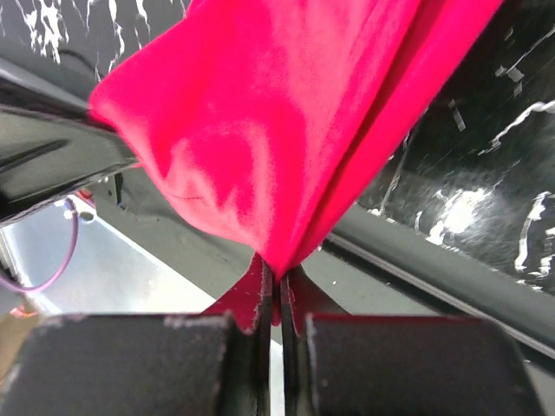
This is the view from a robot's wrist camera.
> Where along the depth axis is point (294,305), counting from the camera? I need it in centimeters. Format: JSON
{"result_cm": 8.5}
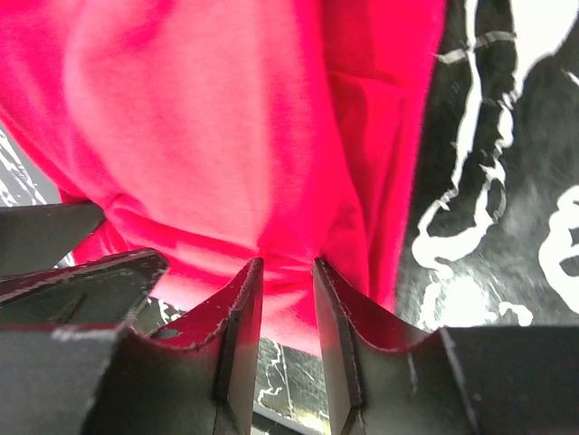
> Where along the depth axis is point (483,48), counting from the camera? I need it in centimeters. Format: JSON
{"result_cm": 9.2}
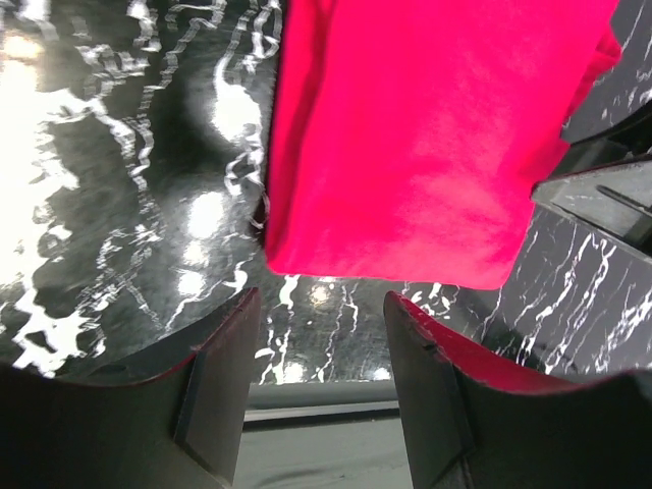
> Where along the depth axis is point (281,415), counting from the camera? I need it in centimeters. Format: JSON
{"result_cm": 30.2}
